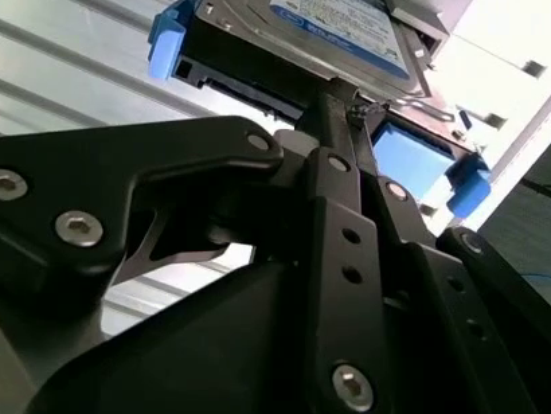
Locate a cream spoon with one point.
I can't answer that: there isn't a cream spoon in the photo.
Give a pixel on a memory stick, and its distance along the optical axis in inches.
There isn't a memory stick in this view.
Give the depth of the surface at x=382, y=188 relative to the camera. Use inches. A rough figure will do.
Somewhere near 5 inches.
